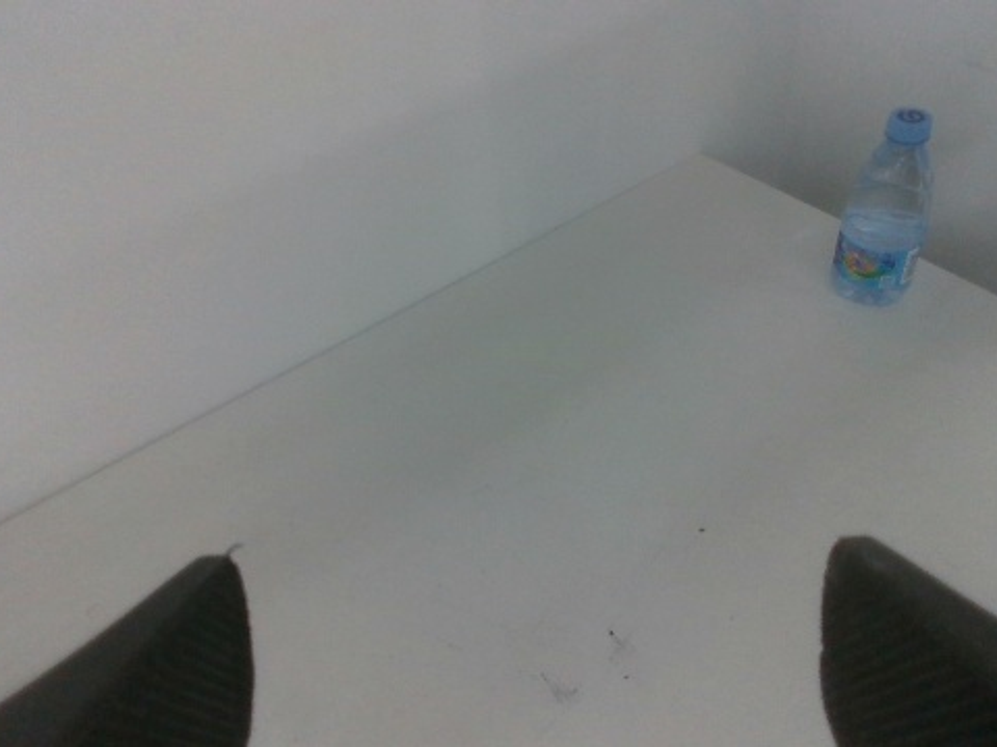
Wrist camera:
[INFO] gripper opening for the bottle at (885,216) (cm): 5.8
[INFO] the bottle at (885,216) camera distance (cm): 72.8
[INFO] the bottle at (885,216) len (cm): 15.7
